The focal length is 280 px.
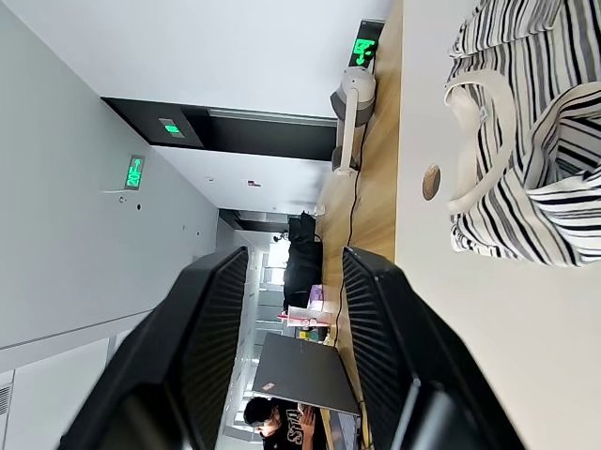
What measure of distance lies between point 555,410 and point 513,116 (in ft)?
0.744

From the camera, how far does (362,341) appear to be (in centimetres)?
8.0

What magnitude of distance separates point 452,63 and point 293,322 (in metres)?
0.962

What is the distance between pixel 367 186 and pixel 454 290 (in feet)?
1.512

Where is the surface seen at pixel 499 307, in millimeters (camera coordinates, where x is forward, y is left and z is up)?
(248, -172, -58)

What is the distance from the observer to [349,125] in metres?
0.747

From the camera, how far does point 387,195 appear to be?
0.581m

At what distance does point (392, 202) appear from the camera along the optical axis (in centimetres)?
54.0

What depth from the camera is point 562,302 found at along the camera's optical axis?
0.191 m

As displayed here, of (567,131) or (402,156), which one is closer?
(567,131)

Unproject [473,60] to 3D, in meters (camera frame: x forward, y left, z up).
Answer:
(0.305, -0.185, 0.194)

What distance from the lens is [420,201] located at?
0.419 meters

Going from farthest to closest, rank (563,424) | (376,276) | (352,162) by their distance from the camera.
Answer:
1. (352,162)
2. (563,424)
3. (376,276)

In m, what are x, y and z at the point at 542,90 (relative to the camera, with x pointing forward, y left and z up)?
(0.216, -0.185, 0.115)

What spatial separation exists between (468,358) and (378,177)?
0.627m

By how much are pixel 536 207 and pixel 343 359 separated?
2.360ft

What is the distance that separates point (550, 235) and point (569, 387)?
100mm

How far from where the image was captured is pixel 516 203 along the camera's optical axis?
22.1cm

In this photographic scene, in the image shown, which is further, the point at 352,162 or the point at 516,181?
the point at 352,162

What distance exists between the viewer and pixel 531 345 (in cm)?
21.2

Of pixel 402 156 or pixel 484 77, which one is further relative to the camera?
pixel 402 156

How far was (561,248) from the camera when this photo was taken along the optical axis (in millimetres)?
192

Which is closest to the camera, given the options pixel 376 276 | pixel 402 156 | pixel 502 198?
pixel 376 276
